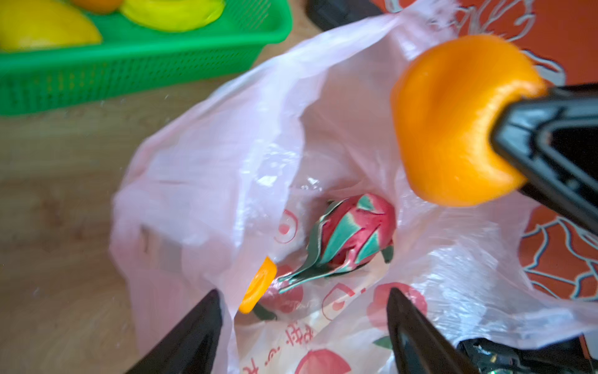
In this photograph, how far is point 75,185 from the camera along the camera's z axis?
0.206 metres

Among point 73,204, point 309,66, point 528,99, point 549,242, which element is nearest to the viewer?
point 528,99

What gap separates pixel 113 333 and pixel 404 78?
0.947 feet

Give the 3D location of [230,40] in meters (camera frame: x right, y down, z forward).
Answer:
(-0.081, -0.144, 0.231)

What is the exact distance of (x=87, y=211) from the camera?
0.666 feet

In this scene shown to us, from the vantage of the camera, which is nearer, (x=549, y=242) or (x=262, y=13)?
(x=262, y=13)

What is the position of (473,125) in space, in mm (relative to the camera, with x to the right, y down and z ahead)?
(64, -19, 79)

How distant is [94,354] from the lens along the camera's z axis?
0.176m

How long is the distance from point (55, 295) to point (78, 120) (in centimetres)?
16.1

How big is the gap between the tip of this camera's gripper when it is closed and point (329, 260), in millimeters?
172

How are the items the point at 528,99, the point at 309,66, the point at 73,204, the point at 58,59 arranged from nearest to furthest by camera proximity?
the point at 528,99 → the point at 309,66 → the point at 58,59 → the point at 73,204

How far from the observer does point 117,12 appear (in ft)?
0.890

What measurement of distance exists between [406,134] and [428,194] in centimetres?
2.9

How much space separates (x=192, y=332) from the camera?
0.070 metres

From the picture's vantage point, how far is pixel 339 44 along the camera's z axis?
0.408ft

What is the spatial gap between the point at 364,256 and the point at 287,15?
0.320m

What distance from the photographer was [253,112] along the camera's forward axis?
4.22 inches

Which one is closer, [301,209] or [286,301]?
[286,301]

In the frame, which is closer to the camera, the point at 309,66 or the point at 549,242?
the point at 309,66

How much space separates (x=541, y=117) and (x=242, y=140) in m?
0.118

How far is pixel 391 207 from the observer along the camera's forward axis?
0.927ft

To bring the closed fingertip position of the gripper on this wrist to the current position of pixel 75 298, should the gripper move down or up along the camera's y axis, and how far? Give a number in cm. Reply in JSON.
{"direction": "down", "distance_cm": 4.5}

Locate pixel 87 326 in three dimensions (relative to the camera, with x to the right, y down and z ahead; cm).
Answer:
(-18.6, 11.7, 17.9)

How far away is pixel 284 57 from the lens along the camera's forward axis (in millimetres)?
117

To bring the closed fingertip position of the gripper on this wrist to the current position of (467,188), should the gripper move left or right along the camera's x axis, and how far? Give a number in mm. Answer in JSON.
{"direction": "right", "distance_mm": 69}

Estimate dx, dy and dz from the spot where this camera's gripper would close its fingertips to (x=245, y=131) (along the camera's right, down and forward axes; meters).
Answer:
(-0.029, -0.073, 0.012)

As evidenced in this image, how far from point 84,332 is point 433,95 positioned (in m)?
0.299
